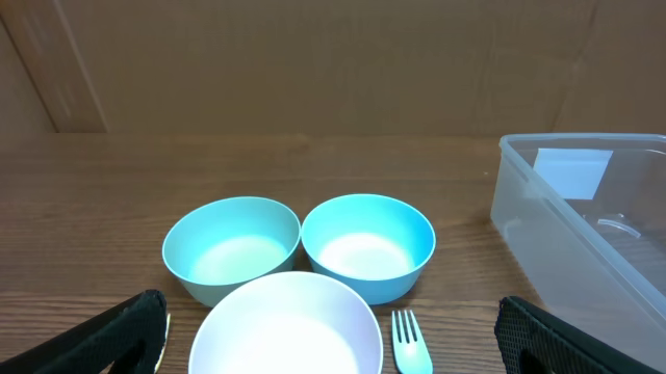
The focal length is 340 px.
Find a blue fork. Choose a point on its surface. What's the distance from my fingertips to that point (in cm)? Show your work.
Where the fingertips would meet: pixel (330, 307), depth: about 9.5 cm
Blue fork: pixel (410, 353), depth: about 24.8 cm
Ahead = object depth - fingertip depth = 24.8 - 9.5 = 15.3 cm
Right of the fingertips: about 5.7 cm
Down from the fingertips: about 8.9 cm
Total distance = sqrt(ahead^2 + right^2 + down^2) = sqrt(15.3^2 + 5.7^2 + 8.9^2) = 18.6 cm
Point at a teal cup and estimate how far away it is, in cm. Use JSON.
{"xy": [368, 234], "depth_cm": 36.1}
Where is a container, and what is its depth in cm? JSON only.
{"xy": [602, 166], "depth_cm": 36.5}
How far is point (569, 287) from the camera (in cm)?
25.4
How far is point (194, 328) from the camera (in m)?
0.272
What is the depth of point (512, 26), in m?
0.509
